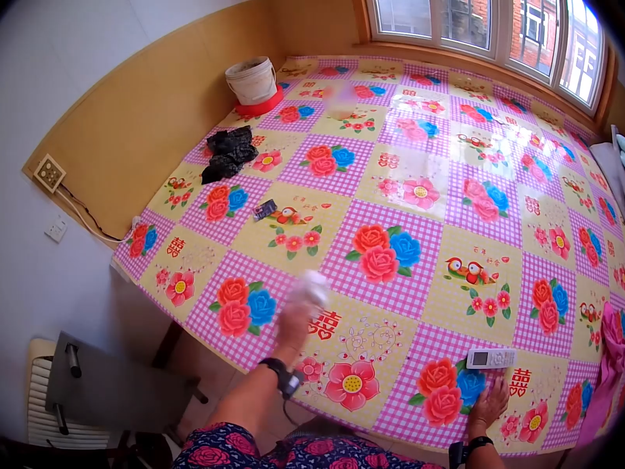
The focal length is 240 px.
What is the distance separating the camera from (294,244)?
729 millimetres

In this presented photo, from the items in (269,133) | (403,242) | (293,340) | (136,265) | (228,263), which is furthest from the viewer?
(269,133)

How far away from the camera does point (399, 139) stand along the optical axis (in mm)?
895

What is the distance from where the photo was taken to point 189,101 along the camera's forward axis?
40.00 inches

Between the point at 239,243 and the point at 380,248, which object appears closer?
the point at 380,248

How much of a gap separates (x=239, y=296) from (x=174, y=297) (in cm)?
25.6

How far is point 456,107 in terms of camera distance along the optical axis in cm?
96.0

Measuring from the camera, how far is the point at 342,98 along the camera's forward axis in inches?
45.13

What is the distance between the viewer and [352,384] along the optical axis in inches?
19.36

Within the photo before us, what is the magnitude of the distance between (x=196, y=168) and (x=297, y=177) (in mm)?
567

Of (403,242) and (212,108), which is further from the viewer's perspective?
(212,108)

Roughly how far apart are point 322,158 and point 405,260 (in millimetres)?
505

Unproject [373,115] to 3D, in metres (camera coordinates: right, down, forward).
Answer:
(0.293, -0.561, 1.011)

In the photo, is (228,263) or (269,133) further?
(269,133)

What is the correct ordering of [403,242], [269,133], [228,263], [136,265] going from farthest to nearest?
[269,133], [136,265], [228,263], [403,242]

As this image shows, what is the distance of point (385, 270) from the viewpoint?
2.079ft

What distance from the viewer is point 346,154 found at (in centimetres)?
89.4

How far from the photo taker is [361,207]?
0.751 m

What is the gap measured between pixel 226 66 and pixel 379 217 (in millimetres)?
1224

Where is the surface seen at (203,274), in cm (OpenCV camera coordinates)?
(-35.9, 13.4, 73.3)

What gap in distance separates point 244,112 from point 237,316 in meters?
1.144

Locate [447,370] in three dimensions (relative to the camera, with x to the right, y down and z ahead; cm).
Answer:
(34.1, 33.3, 45.6)

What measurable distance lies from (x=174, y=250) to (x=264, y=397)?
0.675m
